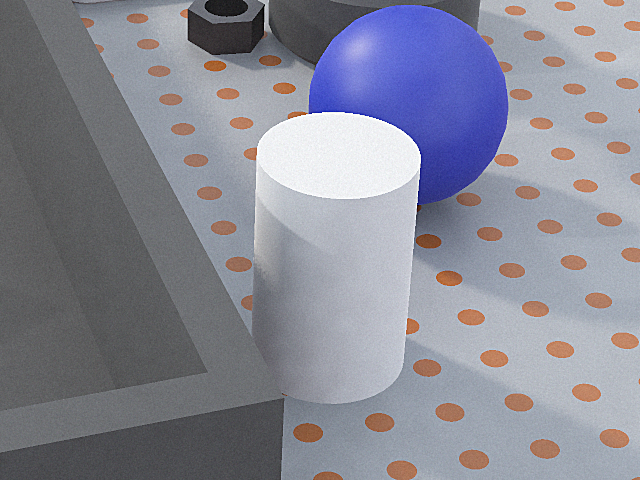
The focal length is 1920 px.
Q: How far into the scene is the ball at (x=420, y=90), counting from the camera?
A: Roughly 59.9 centimeters
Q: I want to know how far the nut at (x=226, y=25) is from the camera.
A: Roughly 71.6 centimeters
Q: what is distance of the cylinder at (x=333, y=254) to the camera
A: Roughly 52.4 centimeters
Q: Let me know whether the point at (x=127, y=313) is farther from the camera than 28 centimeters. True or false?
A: True
